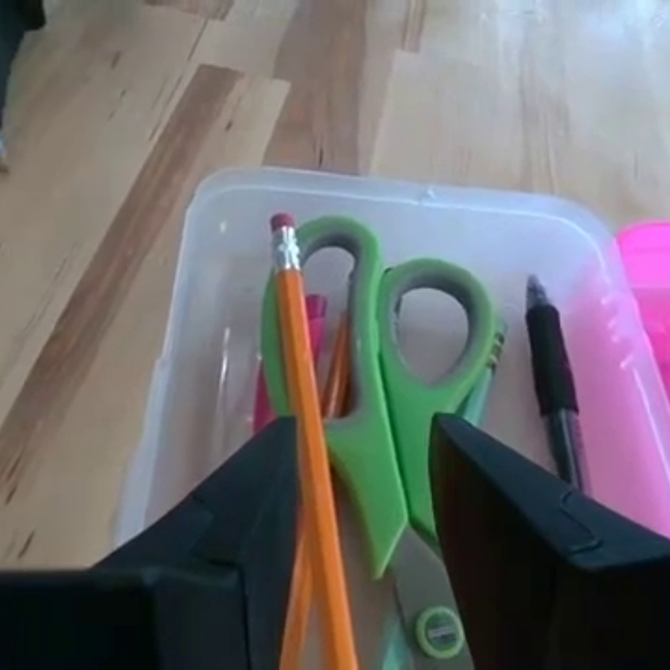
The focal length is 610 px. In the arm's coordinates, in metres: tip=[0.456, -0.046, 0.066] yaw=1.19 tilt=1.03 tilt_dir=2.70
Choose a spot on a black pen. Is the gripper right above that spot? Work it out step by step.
Black pen: pixel (551, 373)
Where the gripper would land: (317, 559)
Gap right in the picture ≈ 0.073 m
Gap up in the picture ≈ 0.056 m
Picture right, in the arm's axes = (cos(yaw), sin(yaw)) = (cos(1.19), sin(1.19)) = (0.372, 0.928)
Picture up, in the arm's axes = (-sin(yaw), cos(yaw)) = (-0.928, 0.372)
Move = gap right × picture right + gap up × picture up = 0.073 × (0.372, 0.928) + 0.056 × (-0.928, 0.372) = (-0.025, 0.089) m
Target = tip + move = (0.456, -0.046) + (-0.025, 0.089) = (0.431, 0.043) m
Length of the move = √((-0.025)² + 0.089²) = 0.092 m
Lined up (within 0.02 m)? 0.092 ≥ 0.02, so no
